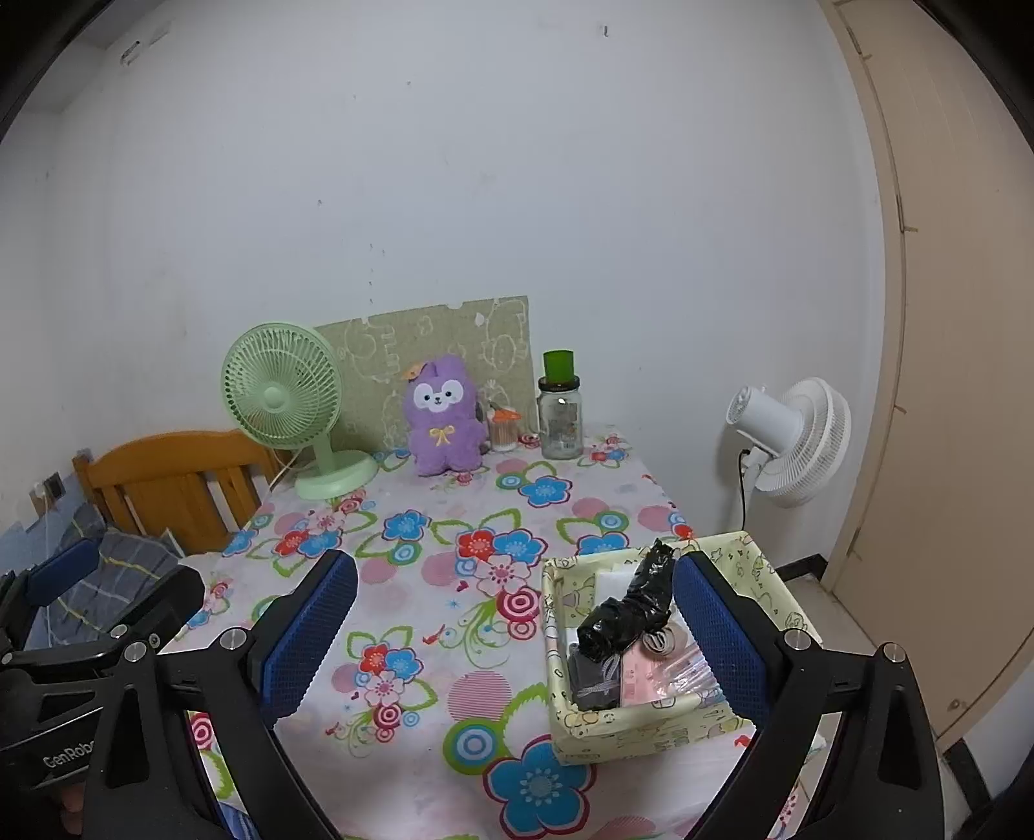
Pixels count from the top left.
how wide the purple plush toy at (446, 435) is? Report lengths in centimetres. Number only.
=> 12.4
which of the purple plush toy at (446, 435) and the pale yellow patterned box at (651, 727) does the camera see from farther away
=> purple plush toy
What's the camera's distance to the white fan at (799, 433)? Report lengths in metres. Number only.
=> 0.665
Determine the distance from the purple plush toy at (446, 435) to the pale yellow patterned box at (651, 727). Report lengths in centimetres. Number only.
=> 56.9
